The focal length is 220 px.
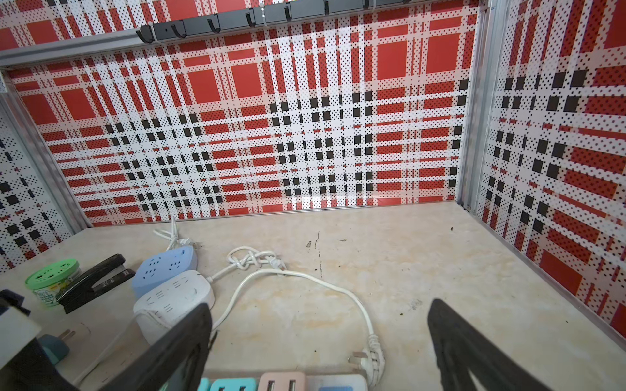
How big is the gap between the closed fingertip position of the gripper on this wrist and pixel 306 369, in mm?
223

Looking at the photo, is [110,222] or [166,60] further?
[110,222]

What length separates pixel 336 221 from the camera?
560 millimetres

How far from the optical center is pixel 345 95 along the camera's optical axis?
56.4 centimetres

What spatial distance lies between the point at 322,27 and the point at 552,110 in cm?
46.8

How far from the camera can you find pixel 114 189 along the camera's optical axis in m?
0.696

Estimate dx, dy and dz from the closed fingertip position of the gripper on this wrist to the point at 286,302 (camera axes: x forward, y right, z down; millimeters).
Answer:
(257, -48, 118)

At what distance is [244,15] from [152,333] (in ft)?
1.865

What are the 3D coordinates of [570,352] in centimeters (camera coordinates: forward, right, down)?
(24.4, 28.3, 17.0)

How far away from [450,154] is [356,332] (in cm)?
50.3

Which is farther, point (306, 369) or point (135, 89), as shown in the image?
point (135, 89)

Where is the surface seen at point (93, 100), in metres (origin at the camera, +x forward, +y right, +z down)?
(0.593, -0.607, -0.230)

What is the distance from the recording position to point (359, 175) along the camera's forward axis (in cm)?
64.3

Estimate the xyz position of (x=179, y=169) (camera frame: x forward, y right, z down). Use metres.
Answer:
(0.668, -0.421, -0.061)

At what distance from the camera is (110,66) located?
1.839ft

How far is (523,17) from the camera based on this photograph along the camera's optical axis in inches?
16.16

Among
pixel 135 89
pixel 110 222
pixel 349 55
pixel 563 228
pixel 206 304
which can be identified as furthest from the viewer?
pixel 110 222

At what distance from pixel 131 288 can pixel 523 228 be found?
788 millimetres

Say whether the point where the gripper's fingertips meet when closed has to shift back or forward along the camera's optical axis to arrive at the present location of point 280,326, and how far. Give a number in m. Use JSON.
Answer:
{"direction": "forward", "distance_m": 0.219}

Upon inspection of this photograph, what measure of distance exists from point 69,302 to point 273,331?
14.99 inches

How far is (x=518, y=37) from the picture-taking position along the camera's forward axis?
426mm

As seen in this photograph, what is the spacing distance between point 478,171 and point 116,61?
96.1 cm

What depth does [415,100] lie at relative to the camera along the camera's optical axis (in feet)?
1.817

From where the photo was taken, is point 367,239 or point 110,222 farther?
point 110,222

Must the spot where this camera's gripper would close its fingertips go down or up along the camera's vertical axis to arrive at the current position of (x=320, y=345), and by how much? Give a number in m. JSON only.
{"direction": "down", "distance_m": 0.138}

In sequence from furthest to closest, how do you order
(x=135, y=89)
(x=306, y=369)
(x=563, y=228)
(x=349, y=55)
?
(x=135, y=89)
(x=349, y=55)
(x=563, y=228)
(x=306, y=369)

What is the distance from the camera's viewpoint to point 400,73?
534 millimetres
